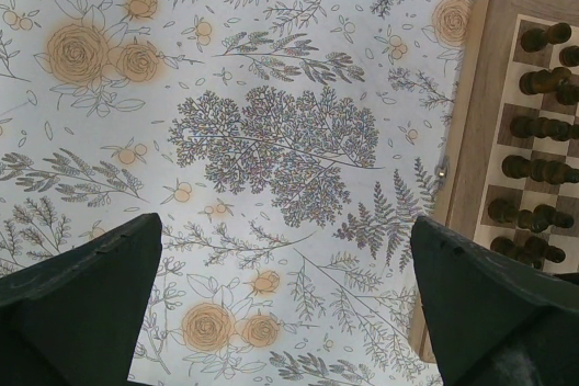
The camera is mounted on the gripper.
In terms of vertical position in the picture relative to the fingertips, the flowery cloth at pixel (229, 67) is further up.
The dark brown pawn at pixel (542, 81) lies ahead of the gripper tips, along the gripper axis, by 15 centimetres.
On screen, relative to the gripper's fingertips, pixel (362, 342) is lower.
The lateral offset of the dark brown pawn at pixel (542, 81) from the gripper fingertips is 18 centimetres right.
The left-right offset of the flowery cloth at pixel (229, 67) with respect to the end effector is 4 centimetres left.
